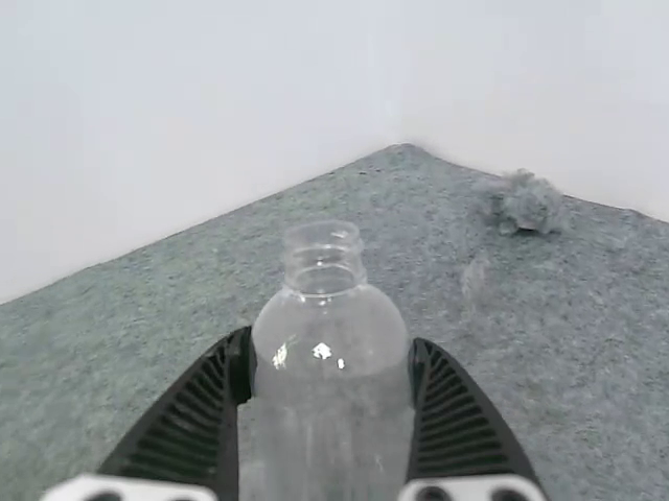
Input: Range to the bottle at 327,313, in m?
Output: I'd estimate 0.124 metres.
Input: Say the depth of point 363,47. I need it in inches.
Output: Depth: 20.9 inches.
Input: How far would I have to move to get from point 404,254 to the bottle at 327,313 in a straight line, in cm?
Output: Looks like 27.0 centimetres.
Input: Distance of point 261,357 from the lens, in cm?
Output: The camera is 12.1 centimetres from point 261,357.
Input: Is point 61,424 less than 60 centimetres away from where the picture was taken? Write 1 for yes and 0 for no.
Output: 1
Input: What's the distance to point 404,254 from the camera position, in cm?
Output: Its depth is about 38.8 centimetres.
